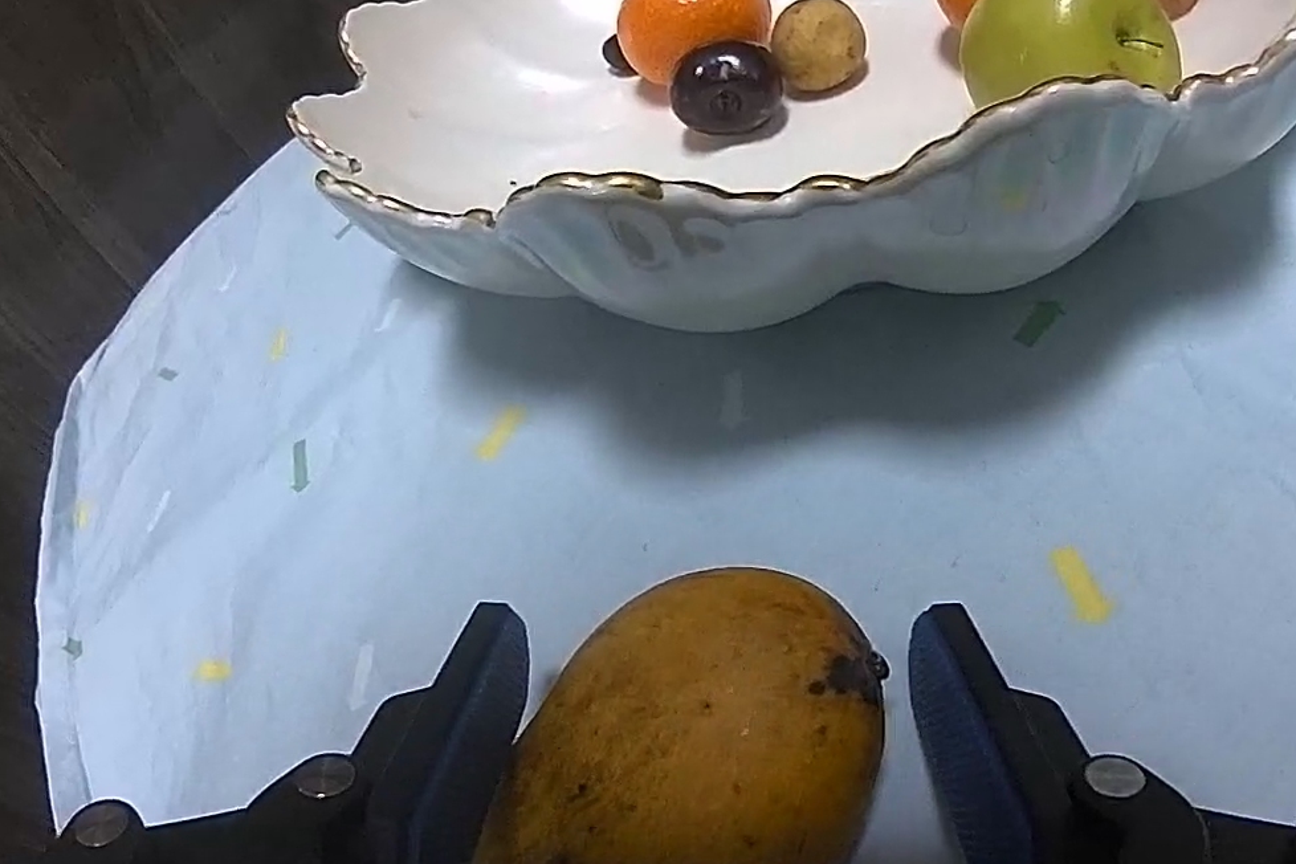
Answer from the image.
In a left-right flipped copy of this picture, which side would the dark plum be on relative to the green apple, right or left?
right
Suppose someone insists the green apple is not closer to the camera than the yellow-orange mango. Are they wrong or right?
right
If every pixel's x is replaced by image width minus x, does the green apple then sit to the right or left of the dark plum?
left
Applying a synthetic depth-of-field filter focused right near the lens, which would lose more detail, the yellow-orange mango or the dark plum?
the dark plum
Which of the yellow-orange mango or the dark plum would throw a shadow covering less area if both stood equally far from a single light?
the dark plum
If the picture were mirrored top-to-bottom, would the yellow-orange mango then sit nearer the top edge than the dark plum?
yes
